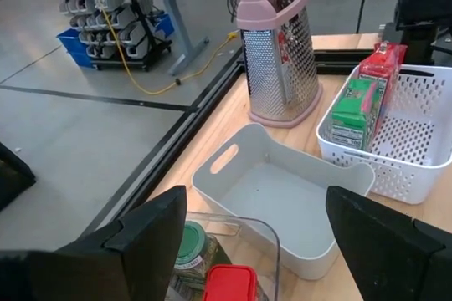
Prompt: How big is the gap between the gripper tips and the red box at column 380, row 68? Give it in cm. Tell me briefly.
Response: About 32.1 cm straight-line.

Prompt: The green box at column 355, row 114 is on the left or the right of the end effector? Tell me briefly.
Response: For the green box at column 355, row 114, it's right.

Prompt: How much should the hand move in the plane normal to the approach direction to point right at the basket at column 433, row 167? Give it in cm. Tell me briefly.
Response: It's 20.1 cm to the right and 5.7 cm down.

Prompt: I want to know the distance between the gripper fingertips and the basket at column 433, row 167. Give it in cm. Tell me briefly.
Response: 26.8 cm.

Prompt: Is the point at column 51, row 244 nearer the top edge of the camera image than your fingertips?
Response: No.

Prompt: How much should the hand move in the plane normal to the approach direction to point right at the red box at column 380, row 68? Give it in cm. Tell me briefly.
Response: Go 17.6 cm to the right and 3.9 cm up.

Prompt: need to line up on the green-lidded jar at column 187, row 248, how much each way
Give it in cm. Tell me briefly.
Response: That's 5.4 cm to the left and 11.7 cm down.

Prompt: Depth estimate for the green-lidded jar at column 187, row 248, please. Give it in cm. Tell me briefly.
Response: About 25.6 cm from the camera.

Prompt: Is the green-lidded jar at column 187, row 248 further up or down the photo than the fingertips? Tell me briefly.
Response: In the photo, the green-lidded jar at column 187, row 248 appears further down.

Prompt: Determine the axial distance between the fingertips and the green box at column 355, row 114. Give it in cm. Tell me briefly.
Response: Around 20.6 cm to go.

